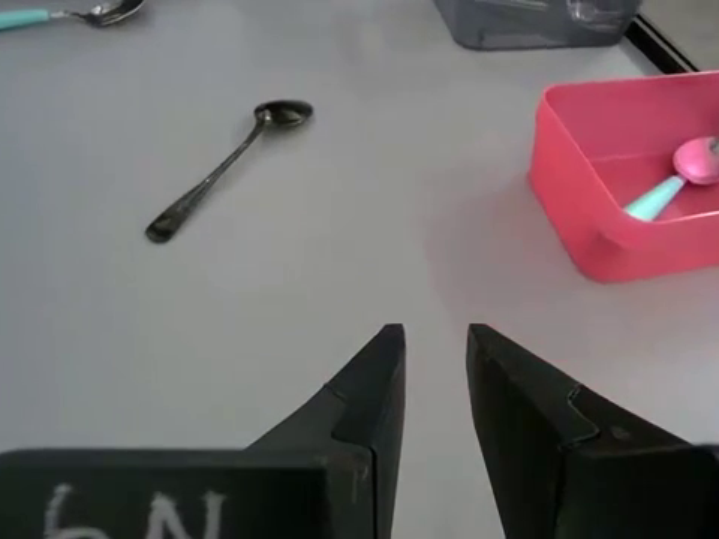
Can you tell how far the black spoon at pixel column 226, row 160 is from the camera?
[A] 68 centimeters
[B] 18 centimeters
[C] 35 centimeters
C

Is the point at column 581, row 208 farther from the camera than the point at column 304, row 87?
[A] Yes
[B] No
B

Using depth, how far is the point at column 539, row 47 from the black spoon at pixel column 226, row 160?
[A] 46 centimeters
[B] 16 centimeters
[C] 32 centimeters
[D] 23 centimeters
C

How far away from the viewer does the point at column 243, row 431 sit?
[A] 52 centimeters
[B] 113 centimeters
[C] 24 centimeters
C

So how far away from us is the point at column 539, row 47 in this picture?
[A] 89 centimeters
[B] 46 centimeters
B

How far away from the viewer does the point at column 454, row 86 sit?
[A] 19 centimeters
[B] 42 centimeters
B

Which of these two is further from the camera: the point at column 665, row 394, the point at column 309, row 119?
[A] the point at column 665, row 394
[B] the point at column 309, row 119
B

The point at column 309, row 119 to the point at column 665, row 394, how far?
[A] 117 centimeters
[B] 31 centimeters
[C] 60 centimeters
B

